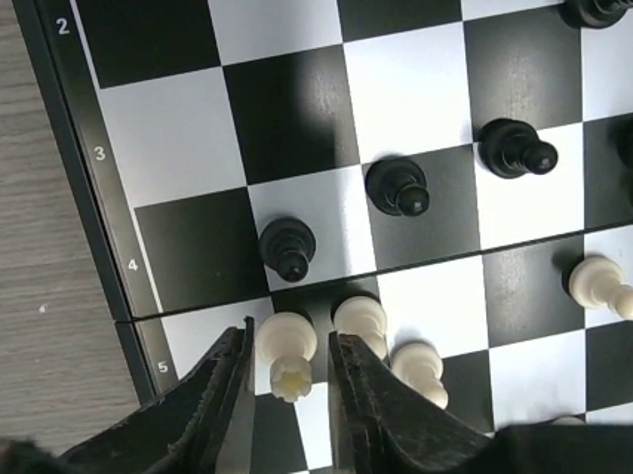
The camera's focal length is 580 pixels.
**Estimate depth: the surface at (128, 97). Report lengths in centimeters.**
14.9 centimeters.

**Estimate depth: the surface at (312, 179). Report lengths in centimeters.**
15.9 centimeters.

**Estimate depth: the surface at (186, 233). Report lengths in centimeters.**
16.0 centimeters.

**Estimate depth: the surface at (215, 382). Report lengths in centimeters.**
10.1 centimeters.

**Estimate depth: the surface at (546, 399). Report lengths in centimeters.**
18.7 centimeters.

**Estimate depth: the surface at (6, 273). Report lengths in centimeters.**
17.4 centimeters.

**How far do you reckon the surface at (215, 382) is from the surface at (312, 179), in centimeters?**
7.3 centimeters.

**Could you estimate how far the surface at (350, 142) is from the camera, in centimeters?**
15.8 centimeters.

